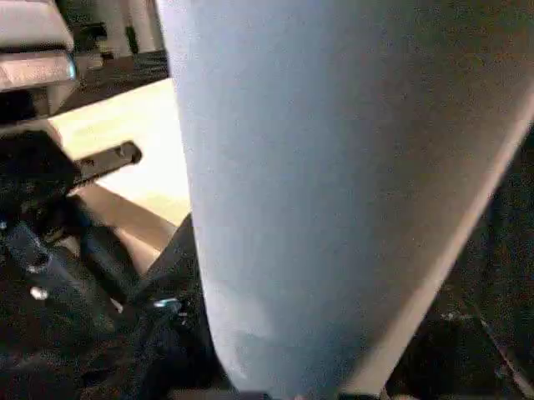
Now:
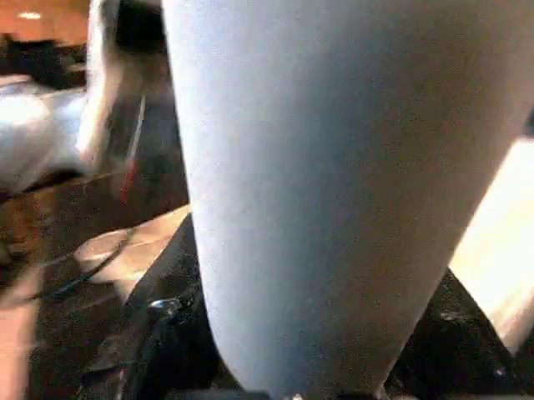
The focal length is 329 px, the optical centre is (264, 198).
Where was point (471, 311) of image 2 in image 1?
on the gripper
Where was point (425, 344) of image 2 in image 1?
on the gripper
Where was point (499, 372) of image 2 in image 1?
on the gripper
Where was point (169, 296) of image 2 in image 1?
on the gripper
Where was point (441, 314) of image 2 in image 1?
on the gripper
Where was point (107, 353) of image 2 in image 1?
on the gripper
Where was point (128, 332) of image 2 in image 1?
on the gripper
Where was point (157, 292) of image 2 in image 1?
on the gripper
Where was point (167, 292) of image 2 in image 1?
on the gripper
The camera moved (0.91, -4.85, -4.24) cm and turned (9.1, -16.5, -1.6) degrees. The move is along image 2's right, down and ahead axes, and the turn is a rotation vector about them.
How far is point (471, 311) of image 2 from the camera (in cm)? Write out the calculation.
Same point in image 1: it moves with the camera, so can't triangulate
Depth by eye ≈ 7.1 cm
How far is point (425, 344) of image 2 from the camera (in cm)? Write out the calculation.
Same point in image 1: it moves with the camera, so can't triangulate
Depth by eye ≈ 7.4 cm
